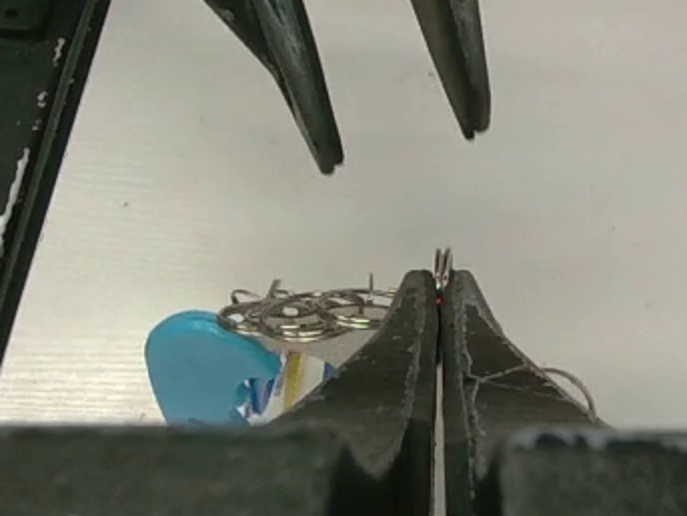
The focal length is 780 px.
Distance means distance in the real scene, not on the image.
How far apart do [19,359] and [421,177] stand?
19.3 centimetres

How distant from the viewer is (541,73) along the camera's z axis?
0.42 metres

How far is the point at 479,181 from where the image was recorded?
38.6 cm

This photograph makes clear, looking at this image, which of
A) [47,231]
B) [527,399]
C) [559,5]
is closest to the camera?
[527,399]

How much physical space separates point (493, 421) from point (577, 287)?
0.30 metres

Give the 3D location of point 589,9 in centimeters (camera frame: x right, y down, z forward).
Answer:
(14.7, -15.0, 44.5)

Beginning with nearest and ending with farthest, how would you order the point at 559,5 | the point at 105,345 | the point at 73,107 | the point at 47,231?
the point at 105,345
the point at 47,231
the point at 73,107
the point at 559,5

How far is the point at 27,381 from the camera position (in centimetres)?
33.6

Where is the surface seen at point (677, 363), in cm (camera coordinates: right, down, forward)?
(15.3, 4.9, 34.6)

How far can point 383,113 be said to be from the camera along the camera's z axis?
40.3 centimetres

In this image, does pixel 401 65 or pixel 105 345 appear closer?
pixel 105 345

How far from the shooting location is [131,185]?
37.8cm

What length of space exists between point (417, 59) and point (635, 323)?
0.18 m

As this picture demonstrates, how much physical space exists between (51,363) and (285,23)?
0.799 ft

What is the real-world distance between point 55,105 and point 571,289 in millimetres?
265

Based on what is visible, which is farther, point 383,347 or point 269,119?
point 269,119

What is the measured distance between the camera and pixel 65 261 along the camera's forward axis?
1.179 feet

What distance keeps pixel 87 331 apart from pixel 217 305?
53 mm

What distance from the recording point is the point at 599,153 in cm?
39.7

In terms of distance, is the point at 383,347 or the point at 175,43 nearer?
the point at 383,347

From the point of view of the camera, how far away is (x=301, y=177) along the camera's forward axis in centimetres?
38.3

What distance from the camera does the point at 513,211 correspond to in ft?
1.24

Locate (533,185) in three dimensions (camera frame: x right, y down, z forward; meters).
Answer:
(0.096, -0.037, 0.387)
